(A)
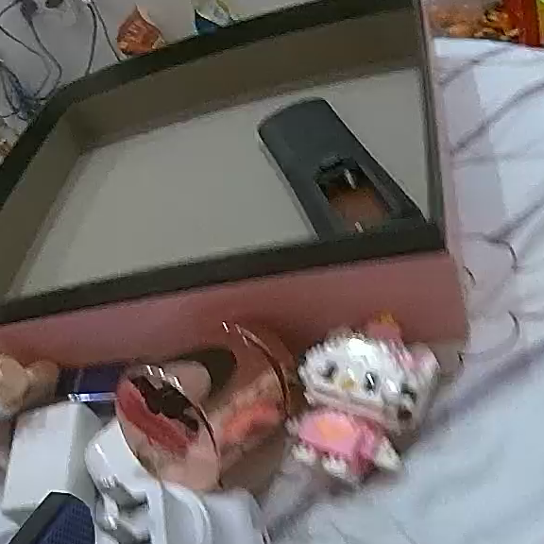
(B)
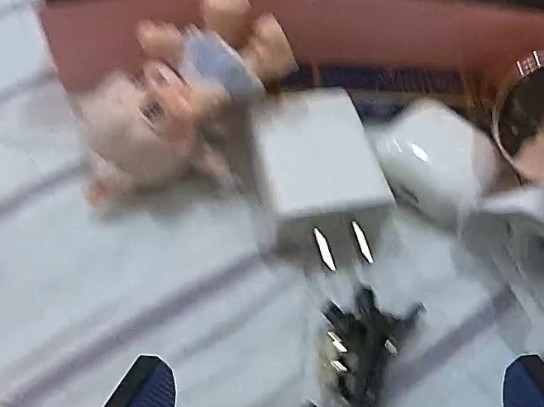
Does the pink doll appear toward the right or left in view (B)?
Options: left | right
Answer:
left
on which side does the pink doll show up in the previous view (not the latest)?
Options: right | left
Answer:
right
